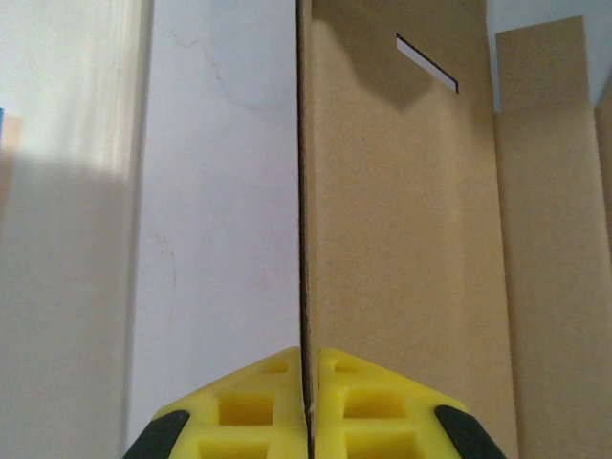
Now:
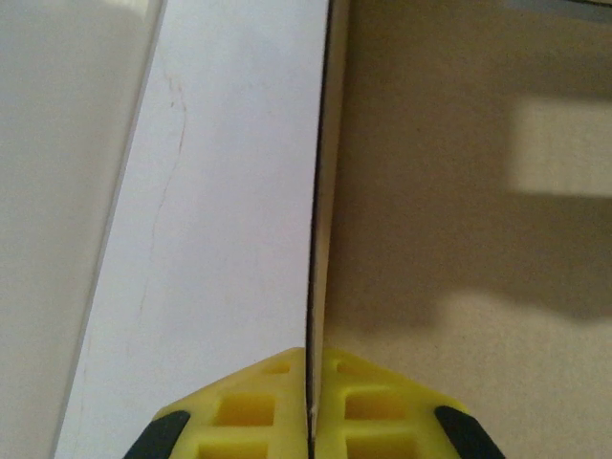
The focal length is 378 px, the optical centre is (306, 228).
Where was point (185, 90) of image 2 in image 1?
[169, 239]
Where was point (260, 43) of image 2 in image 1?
[215, 195]
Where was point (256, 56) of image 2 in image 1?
[215, 205]
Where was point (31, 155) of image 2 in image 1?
[61, 320]
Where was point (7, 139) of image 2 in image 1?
[43, 313]
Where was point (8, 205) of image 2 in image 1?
[49, 365]
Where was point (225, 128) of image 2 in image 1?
[205, 260]
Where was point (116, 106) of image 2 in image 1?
[118, 263]
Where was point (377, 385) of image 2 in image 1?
on the gripper
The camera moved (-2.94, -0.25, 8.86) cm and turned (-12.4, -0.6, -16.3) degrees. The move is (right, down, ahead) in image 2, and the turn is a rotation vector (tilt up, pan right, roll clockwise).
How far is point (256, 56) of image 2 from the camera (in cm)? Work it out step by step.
Match in image 1: (215, 205)
Lens distortion: small
Without the rotation = (215, 205) rotated by (12.4, 0.6, 16.3) degrees = (238, 96)
Shift in y = 96 − 56 = 40 px
Pixels from centre = 96 − 228 = -132 px
Depth = (focal length × move down − pixels from centre × move ahead) ÷ shift = (378 × (-0.25) − (-132) × 8.86) ÷ 40 = (-94.5 − (-1169.52)) ÷ 40 = 1075.02 ÷ 40 = 26.9 cm
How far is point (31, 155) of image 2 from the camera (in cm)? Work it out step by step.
Match in image 1: (61, 320)
Lens distortion: small
Without the rotation = (61, 320) rotated by (12.4, 0.6, 16.3) degrees = (64, 167)
Shift in x = 64 − 31 = 33 px
Pixels from centre = 64 − 306 = -242 px
Depth = (focal length × move right − pixels from centre × move ahead) ÷ shift = (378 × (-2.94) − (-242) × 8.86) ÷ 33 = (-1111.32 − (-2144.12)) ÷ 33 = 1032.8 ÷ 33 = 31.3 cm
